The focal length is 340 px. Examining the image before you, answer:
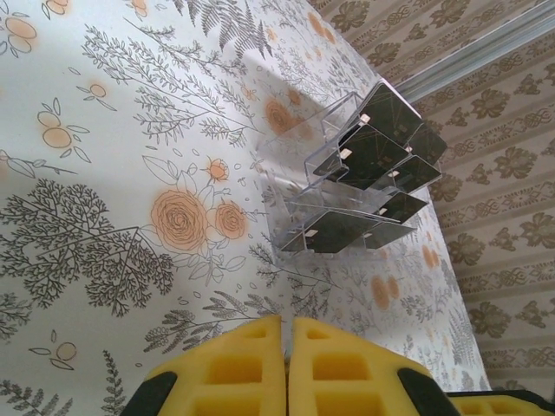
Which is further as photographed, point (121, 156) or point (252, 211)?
point (252, 211)

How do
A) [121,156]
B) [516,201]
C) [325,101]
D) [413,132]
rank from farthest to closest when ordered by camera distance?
[516,201]
[325,101]
[413,132]
[121,156]

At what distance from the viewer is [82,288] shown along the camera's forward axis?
155 millimetres

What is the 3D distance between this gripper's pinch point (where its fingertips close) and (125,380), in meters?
0.107

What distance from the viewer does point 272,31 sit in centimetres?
39.6

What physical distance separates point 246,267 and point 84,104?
0.141m

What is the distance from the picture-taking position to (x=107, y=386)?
149mm

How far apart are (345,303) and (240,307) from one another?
134mm

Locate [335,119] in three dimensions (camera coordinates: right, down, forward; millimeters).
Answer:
(42, -68, 258)

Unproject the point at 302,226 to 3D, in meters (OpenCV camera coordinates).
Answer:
(0.016, 0.014, 0.255)

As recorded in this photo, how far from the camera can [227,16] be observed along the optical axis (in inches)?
12.99

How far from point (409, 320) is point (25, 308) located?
40.0 cm

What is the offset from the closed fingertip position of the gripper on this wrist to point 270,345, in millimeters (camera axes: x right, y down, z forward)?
(-4, -4, -20)

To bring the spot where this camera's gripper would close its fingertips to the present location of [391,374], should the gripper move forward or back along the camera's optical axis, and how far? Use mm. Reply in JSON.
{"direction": "back", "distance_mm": 33}

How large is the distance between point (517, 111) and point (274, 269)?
2.224ft

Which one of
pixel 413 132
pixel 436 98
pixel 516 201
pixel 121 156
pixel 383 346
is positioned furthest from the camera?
pixel 436 98

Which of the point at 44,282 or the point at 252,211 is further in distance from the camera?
the point at 252,211

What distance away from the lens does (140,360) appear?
16.4 centimetres

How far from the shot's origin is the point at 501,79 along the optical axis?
70.1 centimetres

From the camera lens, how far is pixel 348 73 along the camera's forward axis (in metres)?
0.558

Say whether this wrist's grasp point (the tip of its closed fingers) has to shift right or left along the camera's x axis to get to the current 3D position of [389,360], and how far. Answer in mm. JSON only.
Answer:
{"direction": "right", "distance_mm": 20}

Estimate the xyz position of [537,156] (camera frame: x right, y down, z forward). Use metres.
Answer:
(0.489, -0.099, 0.636)

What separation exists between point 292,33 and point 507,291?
1.955ft

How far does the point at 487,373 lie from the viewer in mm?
628

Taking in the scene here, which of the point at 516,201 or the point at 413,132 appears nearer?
the point at 413,132

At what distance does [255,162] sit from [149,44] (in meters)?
0.116

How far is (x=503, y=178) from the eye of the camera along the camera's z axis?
0.667m
